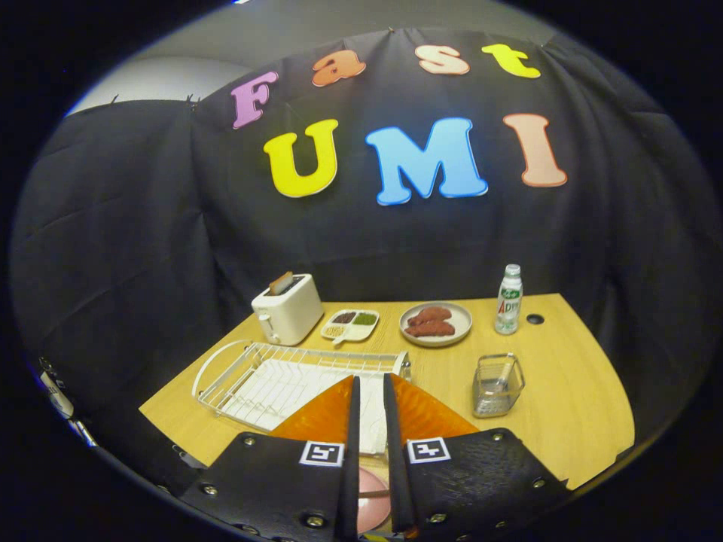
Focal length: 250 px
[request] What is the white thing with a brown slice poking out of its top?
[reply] It is a toaster with what looks like a slice of bread in it.
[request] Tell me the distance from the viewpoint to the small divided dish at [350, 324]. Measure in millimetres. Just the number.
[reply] 701
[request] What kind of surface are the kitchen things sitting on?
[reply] They are on a light wooden table in front of a black curtain.
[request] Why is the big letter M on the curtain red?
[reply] The letter M is actually blue, not red.
